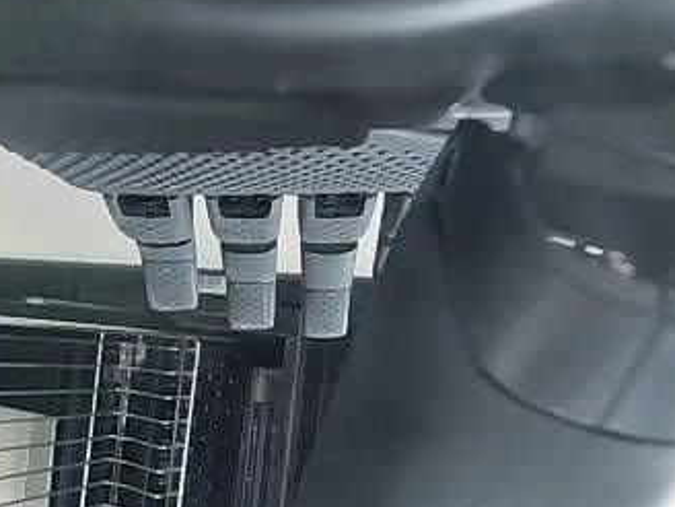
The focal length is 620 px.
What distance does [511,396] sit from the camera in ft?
0.203

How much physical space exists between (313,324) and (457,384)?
124 mm

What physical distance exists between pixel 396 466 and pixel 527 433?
0.047 ft

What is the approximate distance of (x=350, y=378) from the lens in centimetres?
7.6

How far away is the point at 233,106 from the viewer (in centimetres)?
6.7

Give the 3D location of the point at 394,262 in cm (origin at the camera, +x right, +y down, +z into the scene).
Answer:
(0.6, 0.1, 6.9)

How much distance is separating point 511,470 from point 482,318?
0.65 inches

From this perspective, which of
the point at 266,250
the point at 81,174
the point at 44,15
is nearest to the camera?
the point at 44,15

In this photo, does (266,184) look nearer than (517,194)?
No

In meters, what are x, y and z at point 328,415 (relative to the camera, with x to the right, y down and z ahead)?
(-0.001, 0.021, 0.080)

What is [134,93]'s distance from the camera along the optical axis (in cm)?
6.2

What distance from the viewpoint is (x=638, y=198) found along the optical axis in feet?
0.210

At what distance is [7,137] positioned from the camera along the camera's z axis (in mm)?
69

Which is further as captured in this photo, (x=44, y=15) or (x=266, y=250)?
(x=266, y=250)

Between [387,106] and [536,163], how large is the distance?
0.017m

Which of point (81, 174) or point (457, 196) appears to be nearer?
point (457, 196)

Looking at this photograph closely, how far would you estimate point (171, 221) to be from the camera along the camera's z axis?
5.54 inches

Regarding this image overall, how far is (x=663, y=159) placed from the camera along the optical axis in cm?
6.8

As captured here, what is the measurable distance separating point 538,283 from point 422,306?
0.012 meters

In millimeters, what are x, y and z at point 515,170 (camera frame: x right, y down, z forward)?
(17, -8, 63)

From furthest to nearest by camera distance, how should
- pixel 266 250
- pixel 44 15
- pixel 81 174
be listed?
pixel 266 250
pixel 81 174
pixel 44 15

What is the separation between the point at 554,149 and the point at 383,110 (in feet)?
0.060

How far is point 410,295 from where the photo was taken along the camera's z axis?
66 millimetres
